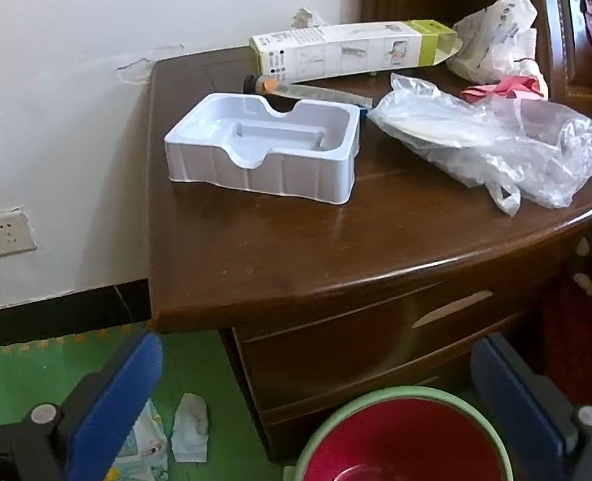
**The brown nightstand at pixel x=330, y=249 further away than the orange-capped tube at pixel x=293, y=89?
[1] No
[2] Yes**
1

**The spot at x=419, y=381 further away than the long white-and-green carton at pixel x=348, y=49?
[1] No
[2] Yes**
2

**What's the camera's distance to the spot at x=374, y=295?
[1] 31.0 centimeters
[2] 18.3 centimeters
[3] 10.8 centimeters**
2

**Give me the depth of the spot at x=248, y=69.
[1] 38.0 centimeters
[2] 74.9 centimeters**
1

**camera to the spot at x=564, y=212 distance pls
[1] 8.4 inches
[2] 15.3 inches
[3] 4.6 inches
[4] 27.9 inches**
1

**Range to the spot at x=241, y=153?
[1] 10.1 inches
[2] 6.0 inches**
1

